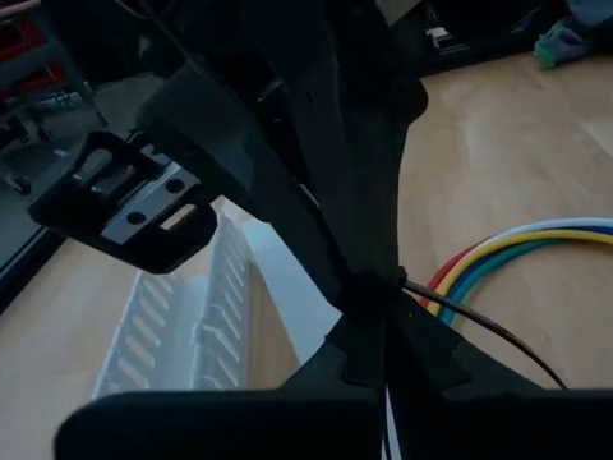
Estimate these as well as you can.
**Question:** Please determine whether the surface at x=322, y=256 is closer to the camera than the surface at x=600, y=230.
**Answer:** Yes.

**Question:** Does the camera see the surface at x=206, y=226 from a shorter distance than the surface at x=65, y=128?
**Answer:** Yes.

**Question:** Between the surface at x=593, y=185 and the surface at x=345, y=275, what's closest to the camera? Reply in plain English.
**Answer:** Between the surface at x=345, y=275 and the surface at x=593, y=185, the nearer to the camera turns out to be the surface at x=345, y=275.

